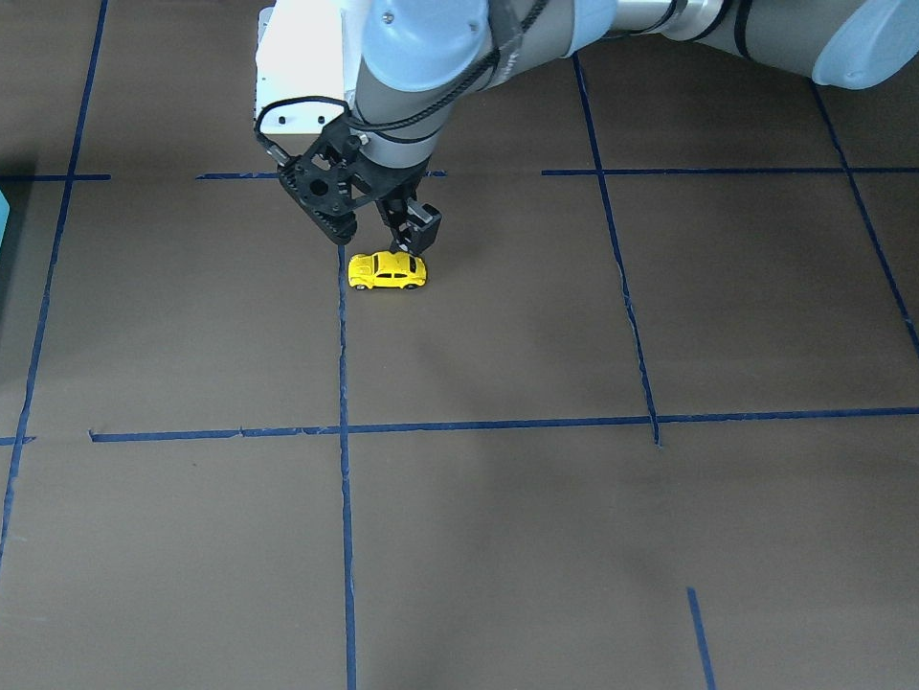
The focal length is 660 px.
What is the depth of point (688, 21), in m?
0.70
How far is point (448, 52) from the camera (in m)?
0.41
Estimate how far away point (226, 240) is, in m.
0.94
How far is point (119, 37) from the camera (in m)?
1.08
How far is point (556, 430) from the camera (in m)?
0.85
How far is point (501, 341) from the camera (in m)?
0.89
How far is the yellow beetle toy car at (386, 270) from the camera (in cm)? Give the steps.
Edges: (347, 272), (426, 269)
Real size ≈ 10.8 cm
Size in pixels = √((426 - 347)² + (272 - 269)²) = 79 px
Depth = focal length × real size / size in pixels = 660 × 10.8 / 79 = 90.2 cm
